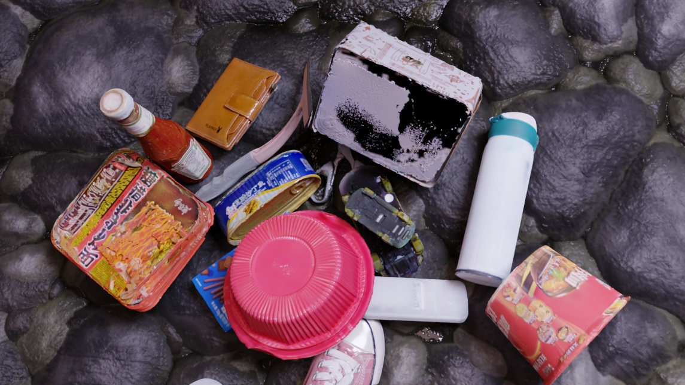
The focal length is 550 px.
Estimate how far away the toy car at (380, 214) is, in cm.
67.9
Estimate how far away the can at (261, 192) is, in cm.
72.6
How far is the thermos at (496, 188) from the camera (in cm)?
70.1
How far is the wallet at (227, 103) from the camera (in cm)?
78.0
